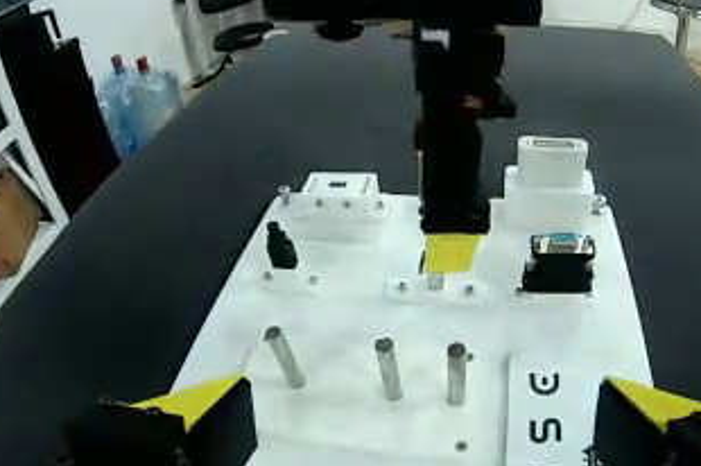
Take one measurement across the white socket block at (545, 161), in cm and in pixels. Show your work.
Actual size ≈ 4.4 cm
Endpoints: (518, 161), (586, 161)
Size in the image = 586 - 518 = 68 px
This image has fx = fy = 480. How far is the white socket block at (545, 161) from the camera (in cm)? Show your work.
Distance = focal length * actual size / size in the image = 480 * 4.4 / 68 = 31.1 cm
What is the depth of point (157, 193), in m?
0.394
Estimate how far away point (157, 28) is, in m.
2.178
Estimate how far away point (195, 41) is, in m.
2.490
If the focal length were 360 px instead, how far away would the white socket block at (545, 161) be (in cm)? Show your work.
Distance = focal length * actual size / size in the image = 360 * 4.4 / 68 = 23.3 cm
